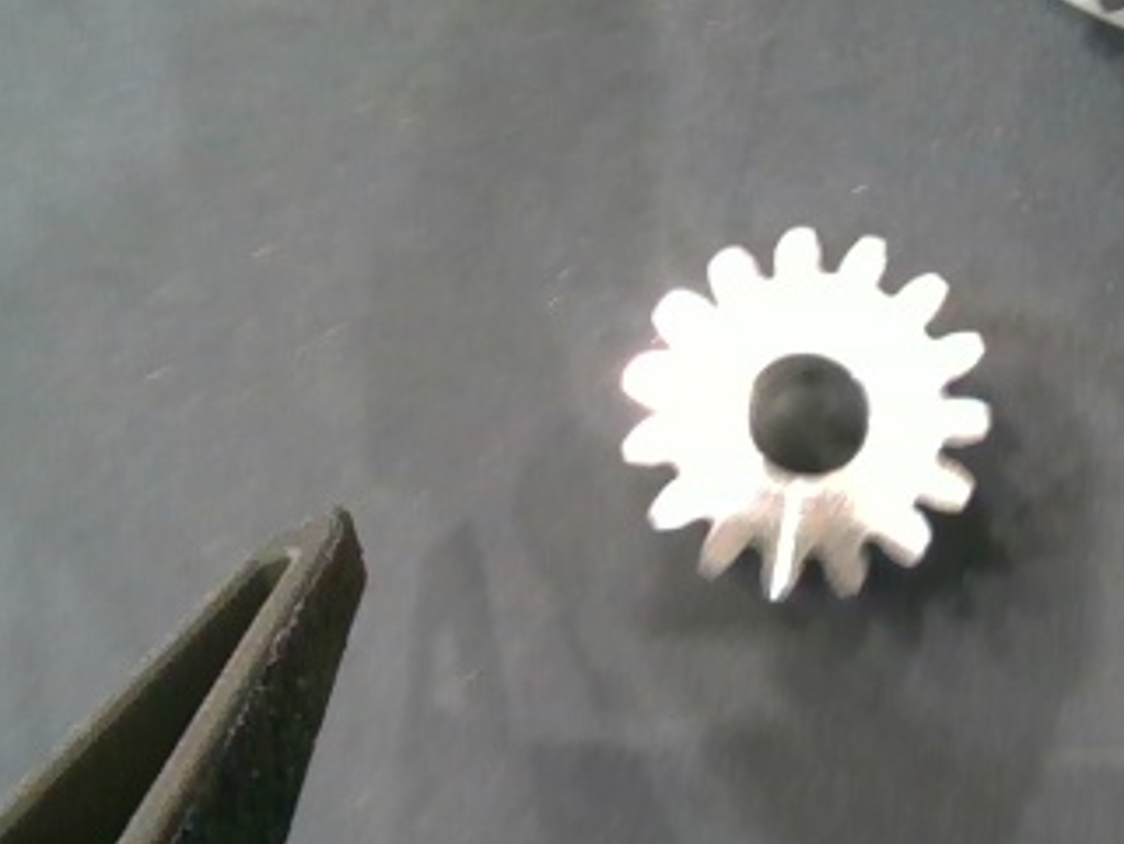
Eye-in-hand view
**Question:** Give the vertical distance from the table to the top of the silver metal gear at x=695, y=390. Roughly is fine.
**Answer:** 26 mm

